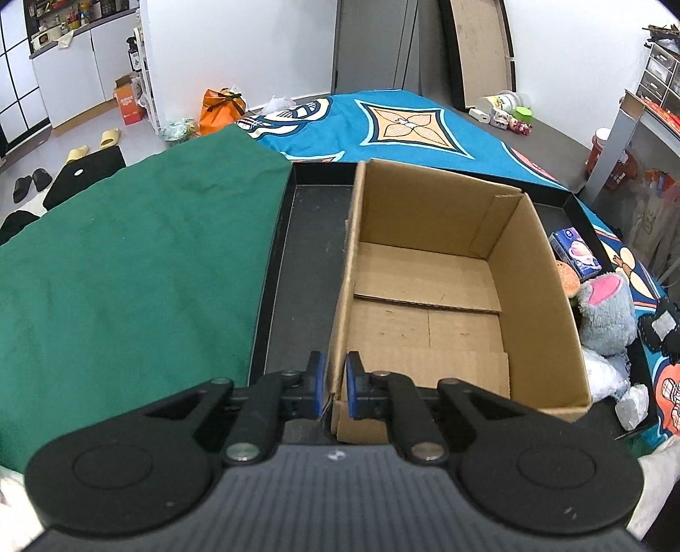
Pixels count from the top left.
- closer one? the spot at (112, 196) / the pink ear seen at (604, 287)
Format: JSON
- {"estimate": "pink ear seen at (604, 287)"}
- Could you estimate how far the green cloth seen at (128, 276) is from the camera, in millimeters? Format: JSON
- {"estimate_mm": 283}
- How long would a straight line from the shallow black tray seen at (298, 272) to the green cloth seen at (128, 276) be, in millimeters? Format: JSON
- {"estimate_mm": 184}
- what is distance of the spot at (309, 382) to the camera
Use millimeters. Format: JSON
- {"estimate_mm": 104}
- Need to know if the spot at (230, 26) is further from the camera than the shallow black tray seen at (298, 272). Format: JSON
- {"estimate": true}
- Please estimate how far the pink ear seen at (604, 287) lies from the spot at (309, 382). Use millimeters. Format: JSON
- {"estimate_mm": 295}
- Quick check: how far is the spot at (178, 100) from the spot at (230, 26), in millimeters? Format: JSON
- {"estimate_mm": 405}
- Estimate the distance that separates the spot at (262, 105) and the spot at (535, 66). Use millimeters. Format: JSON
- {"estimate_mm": 1192}
